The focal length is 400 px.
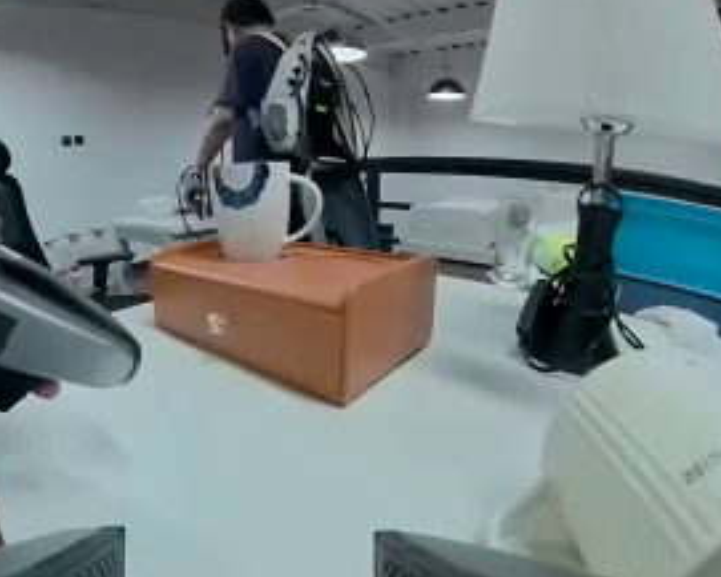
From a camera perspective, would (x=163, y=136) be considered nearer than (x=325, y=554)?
No

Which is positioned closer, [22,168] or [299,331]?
[299,331]

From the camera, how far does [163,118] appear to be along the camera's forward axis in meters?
3.692

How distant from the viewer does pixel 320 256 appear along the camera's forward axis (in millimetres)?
389

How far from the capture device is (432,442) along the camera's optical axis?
236 mm

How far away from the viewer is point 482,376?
0.325m

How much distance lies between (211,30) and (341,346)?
16.409 feet

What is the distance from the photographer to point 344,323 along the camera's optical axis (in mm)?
252

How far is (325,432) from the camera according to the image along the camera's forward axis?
9.43 inches

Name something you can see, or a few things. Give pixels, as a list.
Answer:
- backpack (280, 105)
- cream cup (693, 469)

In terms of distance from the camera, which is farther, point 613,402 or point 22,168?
point 22,168

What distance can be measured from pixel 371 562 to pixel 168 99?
14.995 feet

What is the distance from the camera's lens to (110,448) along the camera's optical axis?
0.649 ft

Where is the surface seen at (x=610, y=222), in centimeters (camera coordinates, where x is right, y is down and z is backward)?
(21.3, -5.8, -33.6)

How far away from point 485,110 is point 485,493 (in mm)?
272

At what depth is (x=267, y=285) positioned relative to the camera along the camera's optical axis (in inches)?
11.30

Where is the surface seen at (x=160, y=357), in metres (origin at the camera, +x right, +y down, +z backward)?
(-0.174, 0.060, -0.320)

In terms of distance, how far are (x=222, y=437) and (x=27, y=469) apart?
0.402ft
